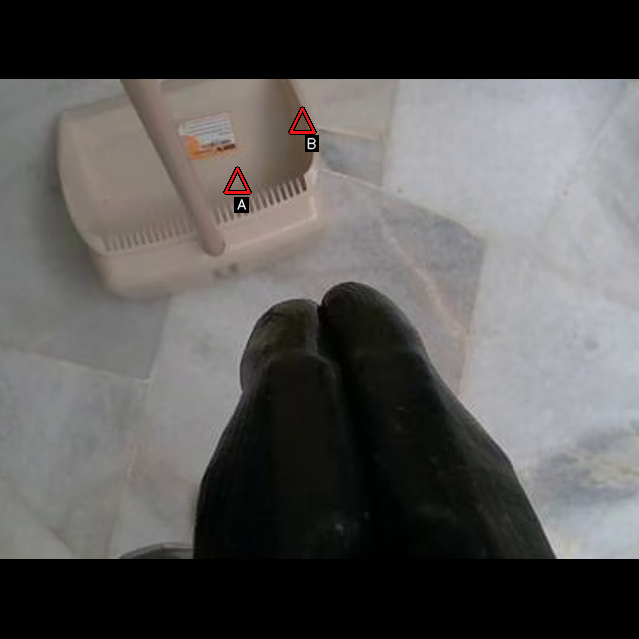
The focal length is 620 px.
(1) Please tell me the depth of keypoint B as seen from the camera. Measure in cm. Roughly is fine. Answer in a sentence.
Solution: I'd say 62 cm.
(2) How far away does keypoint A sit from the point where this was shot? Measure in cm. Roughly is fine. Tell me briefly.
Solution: Estimated at 67 cm.
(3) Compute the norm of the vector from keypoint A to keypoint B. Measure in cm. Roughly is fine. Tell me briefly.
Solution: 10 cm
